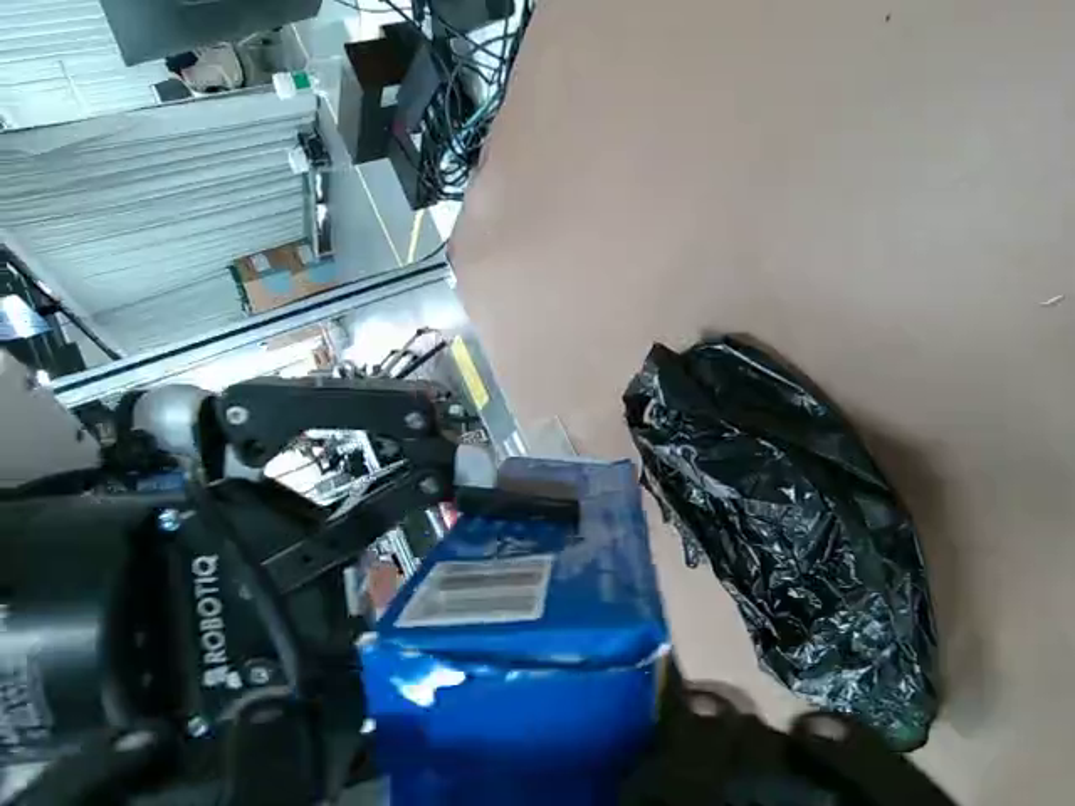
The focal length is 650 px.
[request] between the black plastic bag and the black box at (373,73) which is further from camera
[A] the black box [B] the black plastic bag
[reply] [A]
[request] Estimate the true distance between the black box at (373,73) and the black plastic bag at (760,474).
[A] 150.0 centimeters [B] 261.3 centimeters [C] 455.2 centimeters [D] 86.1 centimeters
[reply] [D]
